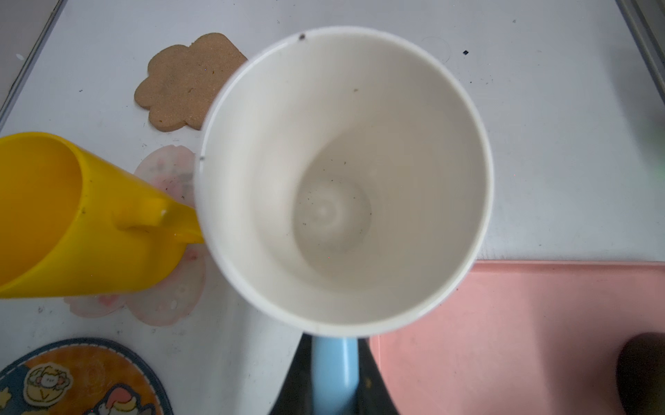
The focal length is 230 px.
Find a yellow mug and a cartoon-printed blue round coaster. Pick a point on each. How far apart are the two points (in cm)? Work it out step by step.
Yellow mug: at (95, 234), depth ≈ 12.0 cm
Cartoon-printed blue round coaster: at (84, 375), depth ≈ 17.9 cm
Difference in the image plane ≈ 12.9 cm
Depth difference = 17.9 − 12.0 = 5.9 cm
Straight-line distance = √(difference in the image plane² + depth difference²) = √(12.9² + 5.9²) = 14.2 cm
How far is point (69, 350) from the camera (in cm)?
18.4
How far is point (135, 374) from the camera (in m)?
0.178
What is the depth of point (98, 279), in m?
0.136
